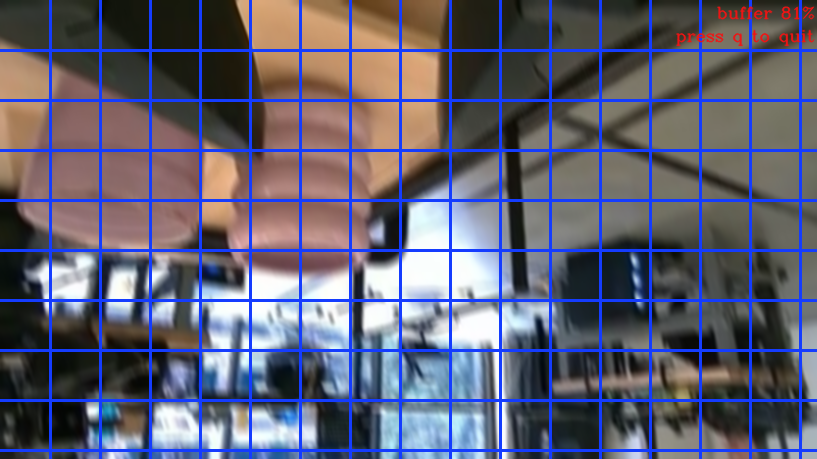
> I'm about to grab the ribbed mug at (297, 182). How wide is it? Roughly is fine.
3 inches.
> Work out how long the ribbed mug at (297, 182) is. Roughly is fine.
5 inches.
